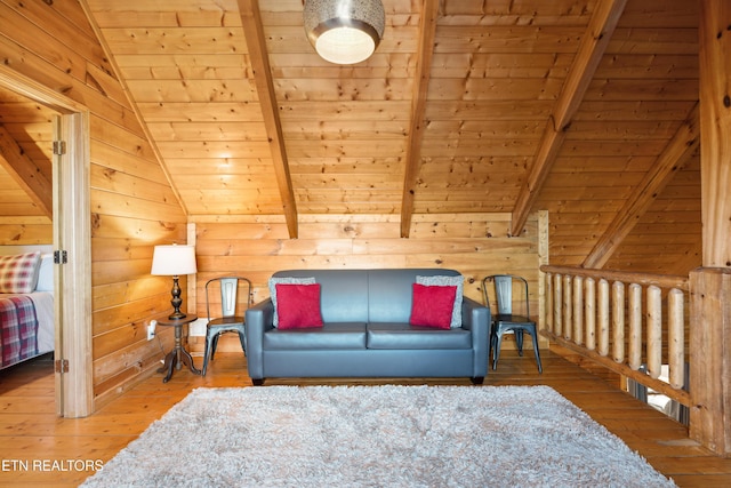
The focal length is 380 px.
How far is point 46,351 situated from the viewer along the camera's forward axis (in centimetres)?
336

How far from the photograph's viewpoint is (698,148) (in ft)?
10.6

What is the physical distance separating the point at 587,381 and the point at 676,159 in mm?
2052

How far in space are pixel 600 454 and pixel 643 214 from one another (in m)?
2.79

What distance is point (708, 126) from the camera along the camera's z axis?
2.07 m

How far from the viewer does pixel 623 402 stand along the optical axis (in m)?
2.58

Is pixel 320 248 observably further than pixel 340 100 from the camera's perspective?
Yes

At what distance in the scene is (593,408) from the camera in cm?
251

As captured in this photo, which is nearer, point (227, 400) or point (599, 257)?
point (227, 400)

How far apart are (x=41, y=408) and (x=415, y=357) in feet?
8.53

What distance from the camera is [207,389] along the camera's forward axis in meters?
2.79

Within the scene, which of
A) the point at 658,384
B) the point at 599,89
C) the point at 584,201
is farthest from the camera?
the point at 584,201

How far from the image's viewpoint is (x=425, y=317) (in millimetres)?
3107

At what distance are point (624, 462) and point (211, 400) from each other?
7.91ft

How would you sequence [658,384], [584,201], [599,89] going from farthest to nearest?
[584,201], [599,89], [658,384]

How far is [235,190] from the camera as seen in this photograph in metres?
3.70

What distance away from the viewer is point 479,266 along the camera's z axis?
3.97 m

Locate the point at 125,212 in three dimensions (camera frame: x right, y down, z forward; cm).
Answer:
(-184, -24, 289)

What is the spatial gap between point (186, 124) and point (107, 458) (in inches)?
94.1

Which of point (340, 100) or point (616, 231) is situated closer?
point (340, 100)

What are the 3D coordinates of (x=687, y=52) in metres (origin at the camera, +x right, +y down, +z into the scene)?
(2.28, -1.36, 2.68)

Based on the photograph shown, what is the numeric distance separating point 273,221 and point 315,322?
4.32 feet

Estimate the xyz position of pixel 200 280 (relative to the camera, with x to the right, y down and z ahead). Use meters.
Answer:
(-1.73, 0.38, 3.97)
